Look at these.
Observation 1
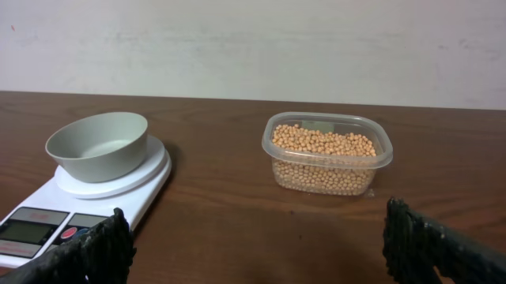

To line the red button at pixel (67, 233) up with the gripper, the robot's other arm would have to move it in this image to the right.
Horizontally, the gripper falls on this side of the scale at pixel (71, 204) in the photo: right
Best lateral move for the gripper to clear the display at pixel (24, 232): right.
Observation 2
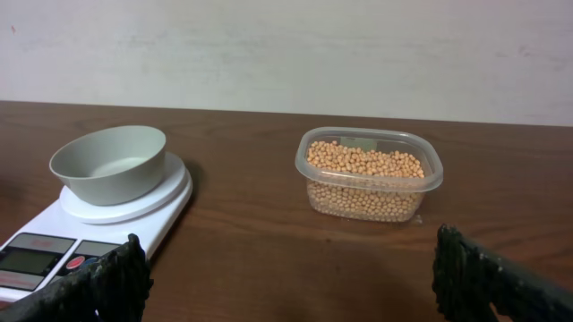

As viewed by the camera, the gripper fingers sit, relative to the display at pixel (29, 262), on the right.
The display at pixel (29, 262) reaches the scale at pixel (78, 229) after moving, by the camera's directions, 3 cm right, 2 cm up and 3 cm forward.
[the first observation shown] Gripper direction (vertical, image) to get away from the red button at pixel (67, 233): up.
